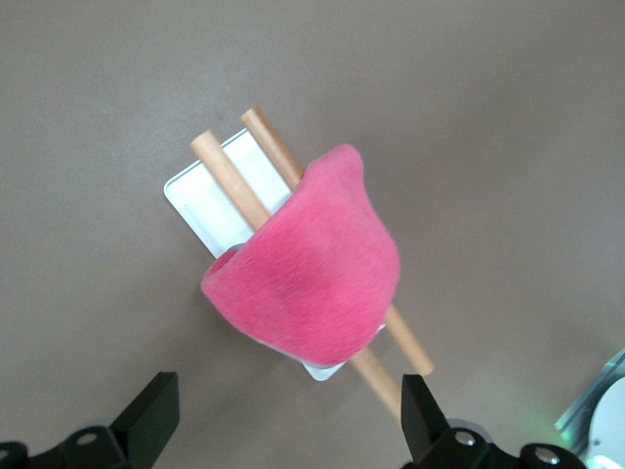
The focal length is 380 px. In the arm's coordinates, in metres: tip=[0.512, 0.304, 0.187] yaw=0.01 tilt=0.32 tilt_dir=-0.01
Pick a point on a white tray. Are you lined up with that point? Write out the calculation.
White tray: pixel (200, 200)
Going straight down, the gripper lands at: (261, 328)
Error right in the picture: about -0.030 m
Error up in the picture: about 0.081 m
Picture right, in the arm's axes = (cos(yaw), sin(yaw)) = (cos(0.01), sin(0.01)) = (1.000, 0.010)
Picture up, in the arm's axes = (-sin(yaw), cos(yaw)) = (-0.010, 1.000)
Move = error right * picture right + error up * picture up = -0.030 * (1.000, 0.010) + 0.081 * (-0.010, 1.000) = (-0.031, 0.081) m
New position = tip + move = (0.512, 0.304) + (-0.031, 0.081) = (0.481, 0.385) m
Length of the move = sqrt((-0.031)^2 + 0.081^2) = 0.087 m
Lined up (within 0.02 m)? 0.087 >= 0.02, so no
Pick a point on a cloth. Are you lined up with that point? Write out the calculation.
Cloth: pixel (307, 270)
Going straight down, the gripper lands at: (261, 328)
Error right in the picture: about 0.025 m
Error up in the picture: about 0.039 m
Picture right, in the arm's axes = (cos(yaw), sin(yaw)) = (cos(0.01), sin(0.01)) = (1.000, 0.010)
Picture up, in the arm's axes = (-sin(yaw), cos(yaw)) = (-0.010, 1.000)
Move = error right * picture right + error up * picture up = 0.025 * (1.000, 0.010) + 0.039 * (-0.010, 1.000) = (0.025, 0.039) m
New position = tip + move = (0.512, 0.304) + (0.025, 0.039) = (0.537, 0.343) m
Length of the move = sqrt(0.025^2 + 0.039^2) = 0.046 m
Lined up (within 0.02 m)? 0.046 >= 0.02, so no
